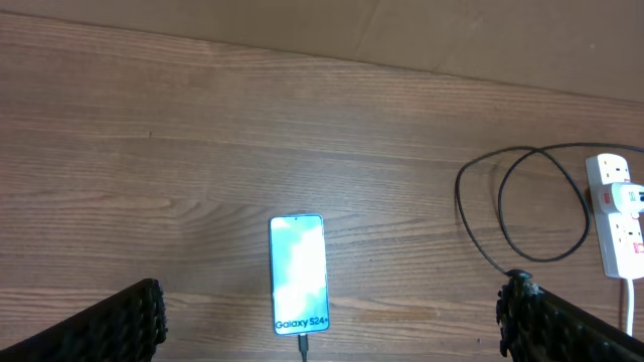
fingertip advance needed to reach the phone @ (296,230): 12.4 in
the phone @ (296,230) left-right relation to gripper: Left
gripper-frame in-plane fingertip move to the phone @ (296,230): 1.5 in to the left, 7.7 in down
